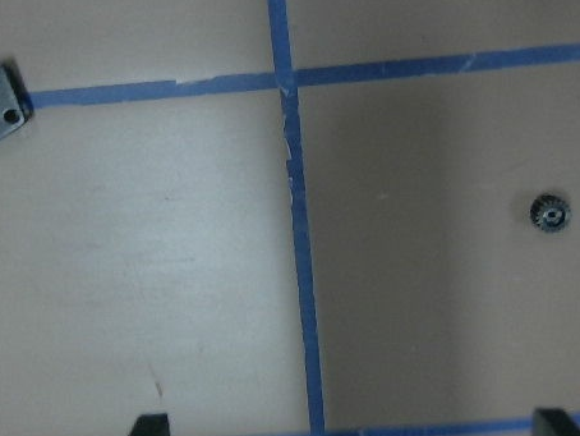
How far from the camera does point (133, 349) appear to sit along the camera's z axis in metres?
0.390

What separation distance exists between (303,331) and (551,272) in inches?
6.31

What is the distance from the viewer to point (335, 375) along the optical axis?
0.392 m

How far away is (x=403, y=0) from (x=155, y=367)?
0.274 metres

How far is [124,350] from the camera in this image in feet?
1.282

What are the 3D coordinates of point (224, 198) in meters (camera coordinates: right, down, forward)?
(-0.040, -0.012, 0.359)

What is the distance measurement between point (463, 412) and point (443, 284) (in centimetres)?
9.4

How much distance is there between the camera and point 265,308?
0.379 meters

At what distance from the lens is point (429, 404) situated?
39.6cm

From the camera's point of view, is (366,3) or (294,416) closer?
(366,3)

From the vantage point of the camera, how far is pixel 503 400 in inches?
15.51

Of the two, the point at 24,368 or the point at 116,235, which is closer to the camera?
the point at 116,235

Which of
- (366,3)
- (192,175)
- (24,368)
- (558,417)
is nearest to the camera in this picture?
(558,417)

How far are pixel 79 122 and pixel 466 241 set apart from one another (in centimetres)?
24.3

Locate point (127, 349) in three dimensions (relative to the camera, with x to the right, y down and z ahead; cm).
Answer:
(-10.6, 8.6, 39.0)

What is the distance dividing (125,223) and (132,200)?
0.016m

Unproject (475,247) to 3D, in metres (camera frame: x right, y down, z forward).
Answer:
(0.115, 0.018, 0.364)

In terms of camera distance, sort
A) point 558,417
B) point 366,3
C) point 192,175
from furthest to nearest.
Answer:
point 192,175 → point 366,3 → point 558,417

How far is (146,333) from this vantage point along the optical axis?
0.386m

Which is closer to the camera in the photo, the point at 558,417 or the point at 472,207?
the point at 558,417

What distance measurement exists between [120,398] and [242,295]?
4.41 inches

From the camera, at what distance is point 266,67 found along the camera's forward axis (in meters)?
0.336

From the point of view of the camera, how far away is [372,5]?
32.6 centimetres
